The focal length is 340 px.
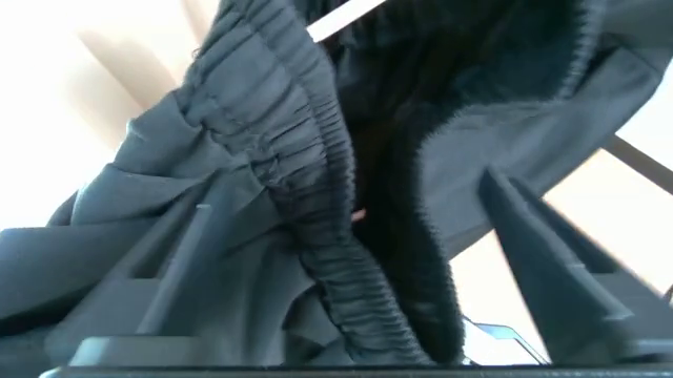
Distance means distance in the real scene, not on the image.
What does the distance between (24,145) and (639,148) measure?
5.988 ft

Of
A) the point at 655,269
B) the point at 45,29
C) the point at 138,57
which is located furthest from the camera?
the point at 655,269

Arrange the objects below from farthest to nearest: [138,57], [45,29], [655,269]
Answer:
[655,269] → [138,57] → [45,29]

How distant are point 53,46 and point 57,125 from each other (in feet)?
0.41

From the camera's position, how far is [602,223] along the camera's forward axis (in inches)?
49.74

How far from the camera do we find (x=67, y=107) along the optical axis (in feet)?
1.86

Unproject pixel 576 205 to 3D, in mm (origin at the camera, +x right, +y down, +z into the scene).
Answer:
(929, 61, 1296)

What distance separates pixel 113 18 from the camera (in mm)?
541

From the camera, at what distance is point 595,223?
1.26 meters

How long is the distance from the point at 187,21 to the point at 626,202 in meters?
1.59

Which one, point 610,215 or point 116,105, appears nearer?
point 116,105

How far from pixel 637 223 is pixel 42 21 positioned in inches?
69.95

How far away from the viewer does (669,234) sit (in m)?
1.24

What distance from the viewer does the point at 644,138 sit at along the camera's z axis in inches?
49.01

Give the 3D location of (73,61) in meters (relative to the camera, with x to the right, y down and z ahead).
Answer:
(-0.433, -0.213, 0.565)

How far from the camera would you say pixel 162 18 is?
2.028 feet

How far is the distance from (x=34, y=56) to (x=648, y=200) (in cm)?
184.3

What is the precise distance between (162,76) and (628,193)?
1628 millimetres

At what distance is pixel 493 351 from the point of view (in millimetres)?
864

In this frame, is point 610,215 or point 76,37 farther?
point 610,215

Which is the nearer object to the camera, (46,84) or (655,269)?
(46,84)

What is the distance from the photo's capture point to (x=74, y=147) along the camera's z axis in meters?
0.63

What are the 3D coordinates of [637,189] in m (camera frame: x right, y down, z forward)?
(1.181, 0.001, 1.315)
